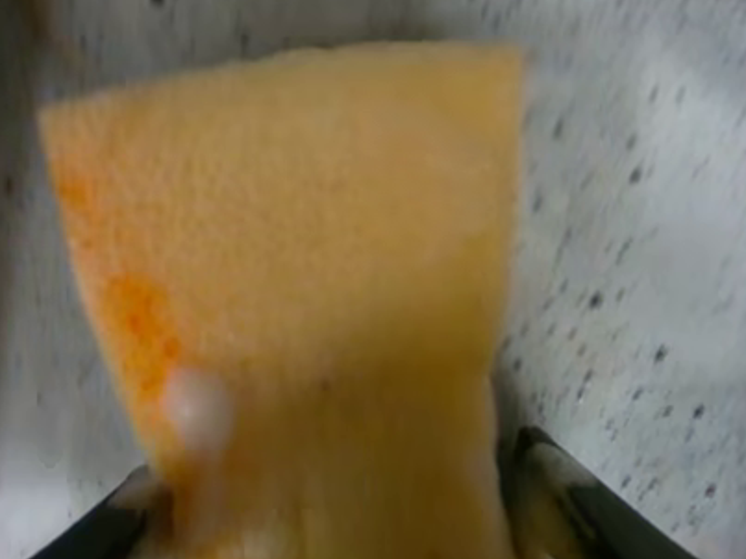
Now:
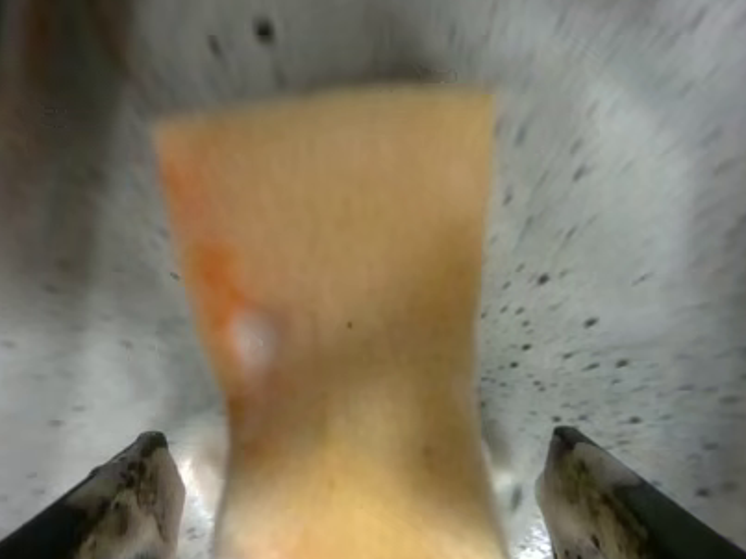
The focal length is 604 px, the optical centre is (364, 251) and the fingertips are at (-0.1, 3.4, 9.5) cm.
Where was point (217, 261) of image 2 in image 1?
[142, 302]
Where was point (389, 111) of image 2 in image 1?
[373, 71]
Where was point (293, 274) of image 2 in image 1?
[248, 316]
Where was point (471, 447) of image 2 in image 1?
[489, 543]
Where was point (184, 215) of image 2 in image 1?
[91, 238]
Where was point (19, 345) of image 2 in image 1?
out of view
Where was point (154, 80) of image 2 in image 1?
[79, 46]
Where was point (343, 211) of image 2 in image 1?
[312, 225]
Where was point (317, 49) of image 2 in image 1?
out of view
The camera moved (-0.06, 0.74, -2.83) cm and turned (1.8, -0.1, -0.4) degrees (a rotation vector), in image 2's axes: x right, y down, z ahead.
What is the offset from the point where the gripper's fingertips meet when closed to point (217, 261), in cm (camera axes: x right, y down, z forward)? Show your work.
In image 1: (142, 302)
Lens distortion: small
With the camera's turn undone = (142, 302) rotated by (-1.8, 0.1, 0.4) degrees = (142, 320)
Parallax in x = 142 - 217 = -75 px
Pixels from centre = 142 - 364 = -222 px
Depth = (focal length × move right - pixels from centre × move ahead) / parallax = (604 × (-0.06) - (-222) × (-2.83)) / (-75) = (-36.24 - 628.26) / (-75) = -664.5 / (-75) = 8.9 cm
Right of the camera = (x - centre x) × depth / focal length = (217 - 364) × 8.9 / 604 = -2.2 cm
Down from the camera = (y - centre y) × depth / focal length = (261 - 251) × 8.9 / 604 = 0.1 cm
Offset = (right, down, depth) - fingertips = (-2.2, 0.1, 8.9) - (-0.1, 3.4, 9.5) = (-2.1, -3.3, -0.6) cm
Would the fingertips close on that exact spot? no
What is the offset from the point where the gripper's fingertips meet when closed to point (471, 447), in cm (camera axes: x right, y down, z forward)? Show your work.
In image 1: (489, 543)
Lens distortion: small
With the camera's turn undone = (489, 543) rotated by (-1.8, 0.1, 0.4) degrees = (490, 568)
Parallax in y = 568 - 447 = 121 px
Pixels from centre = 568 - 251 = 317 px
Depth = (focal length × move down - pixels from centre × move ahead) / parallax = (604 × 0.74 - 317 × (-2.83)) / 121 = (446.96 - (-897.11)) / 121 = 1344.07 / 121 = 11.1 cm
Right of the camera = (x - centre x) × depth / focal length = (471 - 364) × 11.1 / 604 = 2.0 cm
Down from the camera = (y - centre y) × depth / focal length = (447 - 251) × 11.1 / 604 = 3.6 cm
Offset = (right, down, depth) - fingertips = (2.0, 3.6, 11.1) - (-0.1, 3.4, 9.5) = (2.1, 0.2, 1.6) cm
Would the fingertips close on that exact spot? maybe
